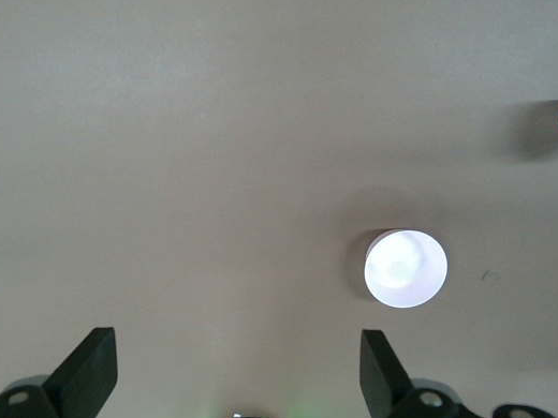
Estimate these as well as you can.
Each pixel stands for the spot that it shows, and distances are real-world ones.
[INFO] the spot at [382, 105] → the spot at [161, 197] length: 34.8cm
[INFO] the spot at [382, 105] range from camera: 58.9cm
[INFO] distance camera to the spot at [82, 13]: 54.9cm
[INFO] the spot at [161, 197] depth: 61.5cm
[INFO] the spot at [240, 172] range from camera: 60.8cm
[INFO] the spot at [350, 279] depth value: 65.3cm
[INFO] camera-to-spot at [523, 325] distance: 67.7cm
